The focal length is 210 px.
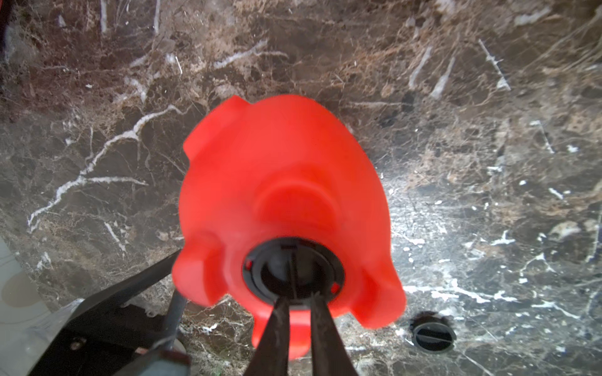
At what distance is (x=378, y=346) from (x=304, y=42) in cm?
26.3

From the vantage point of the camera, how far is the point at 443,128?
14.3 centimetres

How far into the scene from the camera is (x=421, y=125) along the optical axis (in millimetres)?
146

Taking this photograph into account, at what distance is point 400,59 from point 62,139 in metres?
0.334

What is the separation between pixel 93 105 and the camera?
0.667ft

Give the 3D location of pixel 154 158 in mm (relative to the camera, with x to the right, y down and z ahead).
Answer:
(-142, -26, 205)

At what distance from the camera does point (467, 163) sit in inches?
5.75

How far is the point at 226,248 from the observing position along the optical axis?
8.5cm

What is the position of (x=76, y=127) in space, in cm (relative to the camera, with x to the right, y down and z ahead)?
(-23.0, -5.7, 21.6)

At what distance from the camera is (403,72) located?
13.9 centimetres

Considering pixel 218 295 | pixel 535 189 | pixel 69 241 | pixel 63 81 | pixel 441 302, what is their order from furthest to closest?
pixel 69 241, pixel 63 81, pixel 441 302, pixel 535 189, pixel 218 295

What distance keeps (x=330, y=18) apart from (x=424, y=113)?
0.283 ft

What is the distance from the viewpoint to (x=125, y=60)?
0.182 meters

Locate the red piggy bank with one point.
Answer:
(280, 182)

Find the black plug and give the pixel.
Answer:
[293,273]

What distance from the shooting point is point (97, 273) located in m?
0.282

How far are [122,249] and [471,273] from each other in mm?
364

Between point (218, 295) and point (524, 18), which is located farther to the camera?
point (524, 18)

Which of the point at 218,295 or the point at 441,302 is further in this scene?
the point at 441,302
